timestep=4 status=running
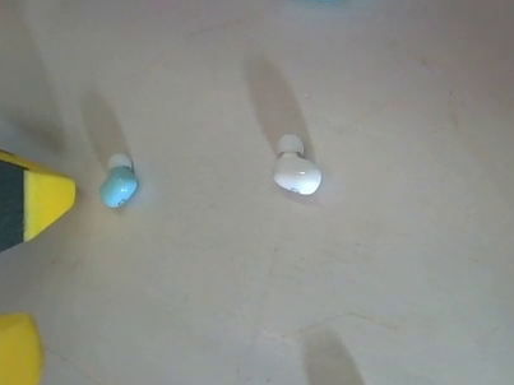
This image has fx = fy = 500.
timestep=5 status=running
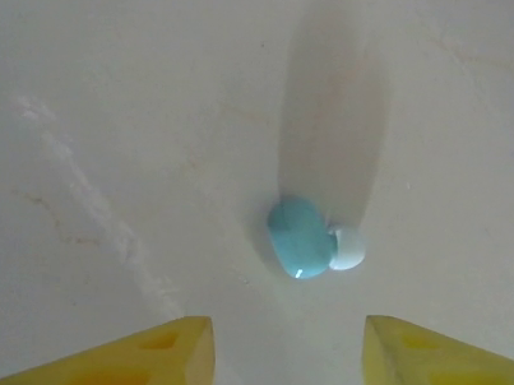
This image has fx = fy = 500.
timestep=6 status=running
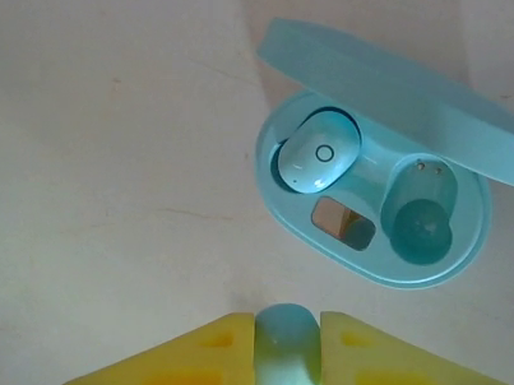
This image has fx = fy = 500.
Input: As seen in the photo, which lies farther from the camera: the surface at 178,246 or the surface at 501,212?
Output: the surface at 178,246
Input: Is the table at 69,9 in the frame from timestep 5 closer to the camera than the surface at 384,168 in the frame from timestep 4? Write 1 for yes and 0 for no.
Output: 1
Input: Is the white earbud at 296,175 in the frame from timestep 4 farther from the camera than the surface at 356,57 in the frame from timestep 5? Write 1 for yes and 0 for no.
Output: 1
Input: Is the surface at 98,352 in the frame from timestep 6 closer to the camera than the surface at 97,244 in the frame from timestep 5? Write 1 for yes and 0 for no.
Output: 0
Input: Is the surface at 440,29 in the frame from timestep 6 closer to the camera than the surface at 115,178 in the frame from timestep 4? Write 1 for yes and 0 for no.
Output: 1
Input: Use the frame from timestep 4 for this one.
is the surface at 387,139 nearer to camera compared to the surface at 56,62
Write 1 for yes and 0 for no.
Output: 1
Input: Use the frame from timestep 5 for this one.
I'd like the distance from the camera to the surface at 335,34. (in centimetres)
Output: 12.7 centimetres
